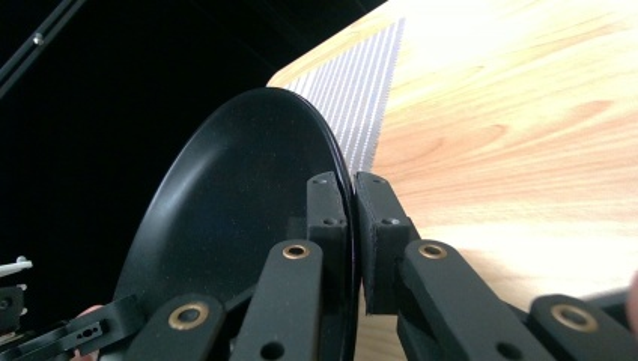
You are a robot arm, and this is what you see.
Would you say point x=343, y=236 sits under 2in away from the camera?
No.

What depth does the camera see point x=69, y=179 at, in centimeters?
That's 84.9cm.

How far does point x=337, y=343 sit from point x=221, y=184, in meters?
About 0.160m apart.

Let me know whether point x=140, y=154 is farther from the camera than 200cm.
No.

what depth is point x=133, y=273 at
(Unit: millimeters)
That's 235mm.

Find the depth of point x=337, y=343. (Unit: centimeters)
Looks like 8.5cm.

